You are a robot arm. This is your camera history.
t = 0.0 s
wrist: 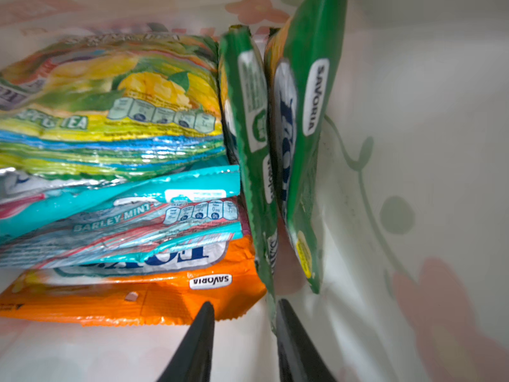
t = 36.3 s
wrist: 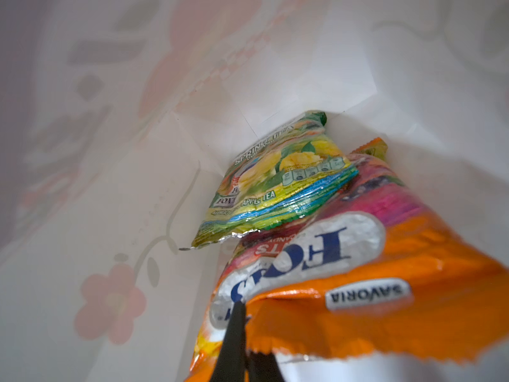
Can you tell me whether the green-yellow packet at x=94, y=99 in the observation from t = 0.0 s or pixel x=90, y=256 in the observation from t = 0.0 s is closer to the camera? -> the green-yellow packet at x=94, y=99 in the observation from t = 0.0 s
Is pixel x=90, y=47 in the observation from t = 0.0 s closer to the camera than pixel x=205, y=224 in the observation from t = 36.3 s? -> yes
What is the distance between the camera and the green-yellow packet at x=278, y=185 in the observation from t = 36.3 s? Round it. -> about 0.18 m
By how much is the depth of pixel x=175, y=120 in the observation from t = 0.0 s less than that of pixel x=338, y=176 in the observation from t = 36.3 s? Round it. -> 0.06 m
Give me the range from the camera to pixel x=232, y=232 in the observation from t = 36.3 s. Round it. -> about 0.18 m
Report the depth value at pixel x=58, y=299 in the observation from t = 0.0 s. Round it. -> about 0.11 m
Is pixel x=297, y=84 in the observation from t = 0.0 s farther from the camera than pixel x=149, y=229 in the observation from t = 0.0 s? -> no
